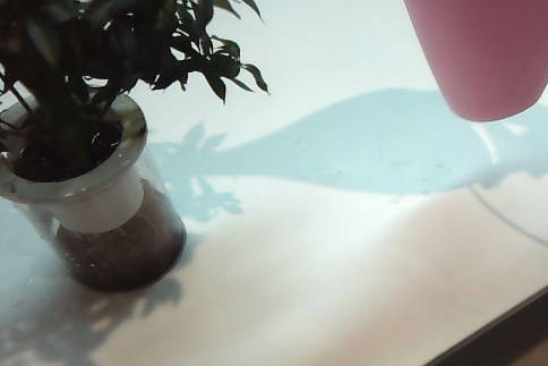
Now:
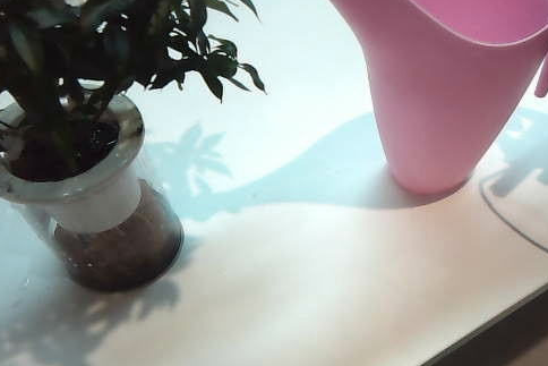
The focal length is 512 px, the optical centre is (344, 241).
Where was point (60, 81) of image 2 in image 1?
[66, 78]
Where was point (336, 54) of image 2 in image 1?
[338, 55]
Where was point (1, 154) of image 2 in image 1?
[4, 154]
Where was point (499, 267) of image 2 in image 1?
[502, 268]
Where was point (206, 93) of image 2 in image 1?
[209, 94]
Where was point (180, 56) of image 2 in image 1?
[183, 56]
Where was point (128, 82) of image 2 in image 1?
[132, 81]
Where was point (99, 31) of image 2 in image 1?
[105, 28]
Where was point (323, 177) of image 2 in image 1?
[325, 177]
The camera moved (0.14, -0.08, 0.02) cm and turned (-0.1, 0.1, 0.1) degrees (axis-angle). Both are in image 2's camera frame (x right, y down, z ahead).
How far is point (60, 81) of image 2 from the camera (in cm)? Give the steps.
Match in image 1: (66, 78)
Lens distortion: small
Corrected for the turn = (66, 78) rotated by (0.1, -0.1, -0.1) degrees = (64, 77)
Shift in x = 64 - 60 = 4 px, too small to triangulate
Depth by eye ≈ 31.0 cm
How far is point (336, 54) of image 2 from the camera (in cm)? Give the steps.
Match in image 1: (338, 55)
Lens distortion: small
Corrected for the turn = (338, 55) rotated by (0.1, -0.1, -0.1) degrees = (337, 54)
Shift in x = 337 - 336 = 1 px, too small to triangulate
Depth by eye ≈ 62.1 cm
